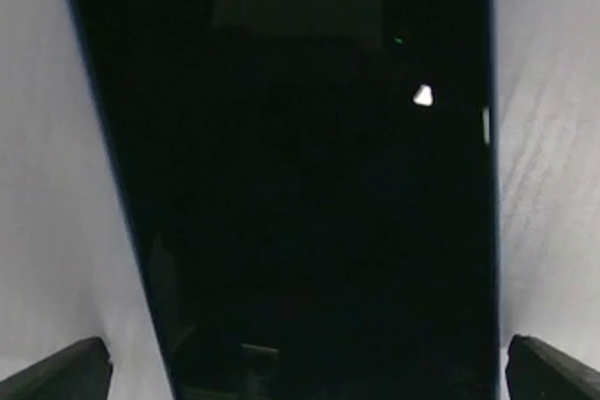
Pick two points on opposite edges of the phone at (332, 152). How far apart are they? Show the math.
Physical size: about 7.3 cm
Edge pixels: (113, 156), (493, 150)
Size in the image = sqrt((493 - 113)^2 + (156 - 150)^2) = 380 px
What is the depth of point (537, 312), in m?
0.159
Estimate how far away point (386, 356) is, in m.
0.153
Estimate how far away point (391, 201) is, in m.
0.138
